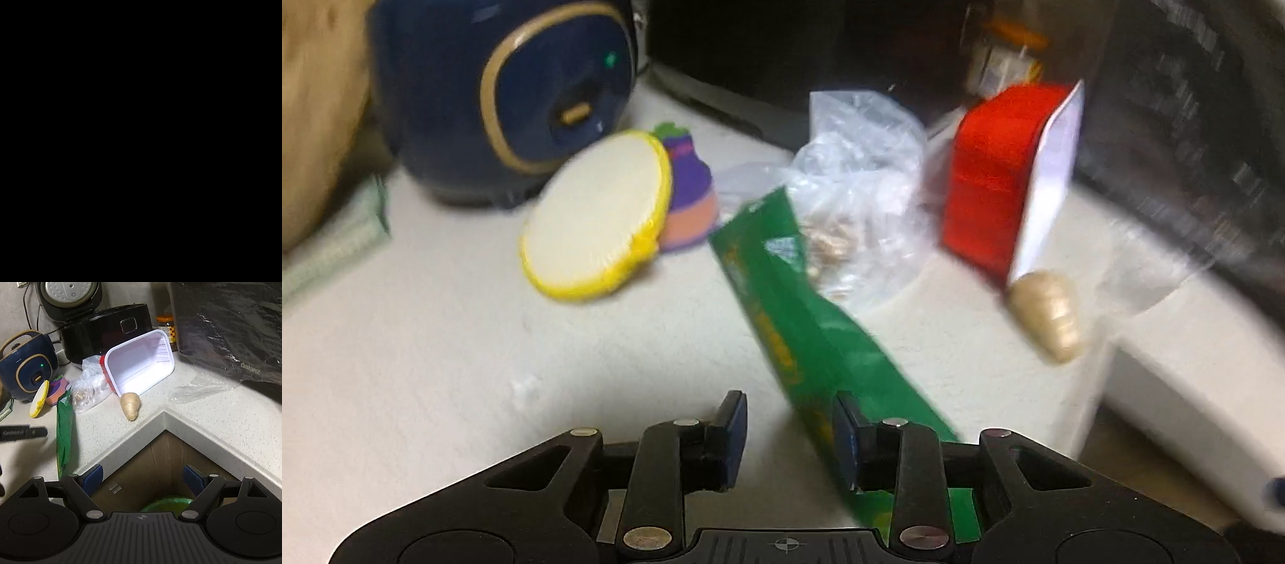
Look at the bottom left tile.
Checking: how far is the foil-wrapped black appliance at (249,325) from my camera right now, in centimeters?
Looks like 19.9 centimeters.

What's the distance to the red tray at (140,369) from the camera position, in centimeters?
I'd estimate 39.4 centimeters.

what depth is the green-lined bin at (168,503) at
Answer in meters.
It's roughly 0.497 meters from the lens.

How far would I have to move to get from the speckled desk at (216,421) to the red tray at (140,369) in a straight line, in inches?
Around 9.0 inches, point to point.

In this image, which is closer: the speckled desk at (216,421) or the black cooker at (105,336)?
The speckled desk sits closer.

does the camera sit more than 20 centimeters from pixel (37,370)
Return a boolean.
true

